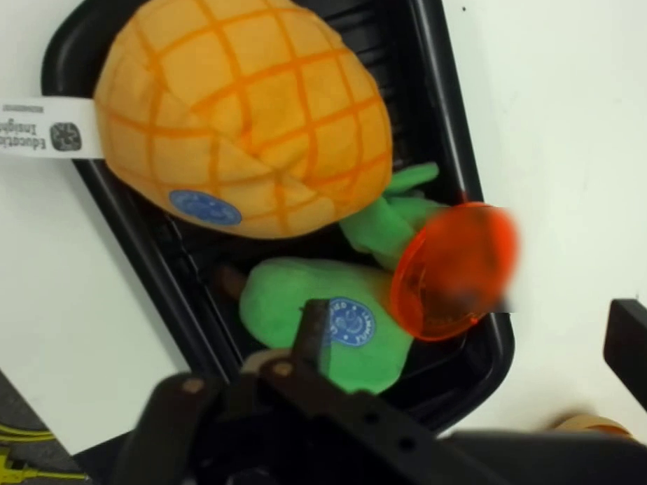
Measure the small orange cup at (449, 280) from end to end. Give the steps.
Actual size ≈ 6.5 cm
Edges: (425, 341), (482, 203)
Apparent size = √((482 - 425)² + (341 - 203)²) = 149 px
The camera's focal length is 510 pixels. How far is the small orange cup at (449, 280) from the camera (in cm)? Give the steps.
Distance = focal length × actual size / apparent size = 510 × 6.5 / 149 = 22.2 cm
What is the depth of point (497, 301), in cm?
25.0
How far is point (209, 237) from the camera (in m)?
0.22
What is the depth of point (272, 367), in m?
0.12
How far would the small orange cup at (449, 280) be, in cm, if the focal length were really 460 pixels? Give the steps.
Distance = focal length × actual size / apparent size = 460 × 6.5 / 149 = 20.1 cm
